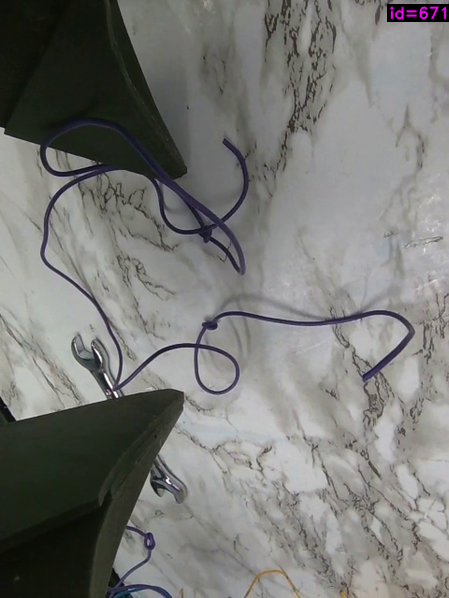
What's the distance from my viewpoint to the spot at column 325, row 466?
20.4 cm
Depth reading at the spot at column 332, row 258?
14.5 cm
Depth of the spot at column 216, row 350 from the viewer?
19.3 cm
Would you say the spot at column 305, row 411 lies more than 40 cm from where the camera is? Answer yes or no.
no
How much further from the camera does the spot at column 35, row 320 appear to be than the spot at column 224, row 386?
4.0 cm
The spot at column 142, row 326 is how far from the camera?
20.5 cm
